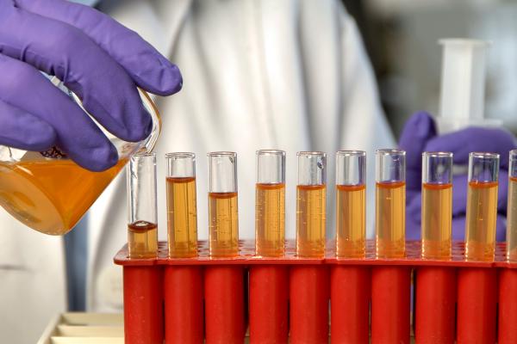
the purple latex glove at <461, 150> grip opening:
0.09 meters
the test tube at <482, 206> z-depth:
0.54 meters
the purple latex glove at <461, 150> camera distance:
0.66 meters
